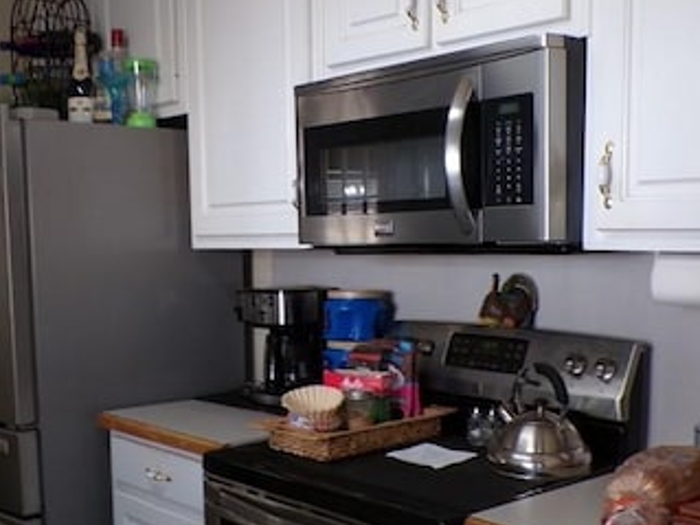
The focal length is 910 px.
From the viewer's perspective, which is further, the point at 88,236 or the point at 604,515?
the point at 88,236

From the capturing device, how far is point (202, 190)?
2622mm

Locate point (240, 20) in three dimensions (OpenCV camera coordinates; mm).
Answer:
(-290, -630, 2455)

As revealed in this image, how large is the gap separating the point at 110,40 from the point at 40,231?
772mm

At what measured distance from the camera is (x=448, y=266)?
2358mm

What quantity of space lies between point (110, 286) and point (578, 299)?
4.19ft

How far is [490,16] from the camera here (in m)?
1.86

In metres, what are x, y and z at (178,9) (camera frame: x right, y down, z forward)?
(-0.49, -0.71, 2.66)

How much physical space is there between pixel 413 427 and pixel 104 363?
972 mm

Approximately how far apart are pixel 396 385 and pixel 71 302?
942 millimetres

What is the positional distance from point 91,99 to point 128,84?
0.15 meters

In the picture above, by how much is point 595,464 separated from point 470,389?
1.24ft

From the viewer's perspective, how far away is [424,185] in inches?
78.3

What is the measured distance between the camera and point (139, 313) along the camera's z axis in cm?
260

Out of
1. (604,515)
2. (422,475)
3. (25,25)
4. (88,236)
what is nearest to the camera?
(604,515)

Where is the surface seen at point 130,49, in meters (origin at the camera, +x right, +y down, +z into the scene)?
(-0.68, -0.65, 2.86)

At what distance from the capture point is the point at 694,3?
5.12ft

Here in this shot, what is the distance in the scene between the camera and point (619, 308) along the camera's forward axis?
198 centimetres

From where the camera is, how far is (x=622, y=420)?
1.84 metres

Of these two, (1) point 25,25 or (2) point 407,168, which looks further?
(1) point 25,25

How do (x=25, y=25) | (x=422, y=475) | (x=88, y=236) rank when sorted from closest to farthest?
1. (x=422, y=475)
2. (x=88, y=236)
3. (x=25, y=25)

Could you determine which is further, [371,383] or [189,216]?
[189,216]

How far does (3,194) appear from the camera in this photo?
7.76ft
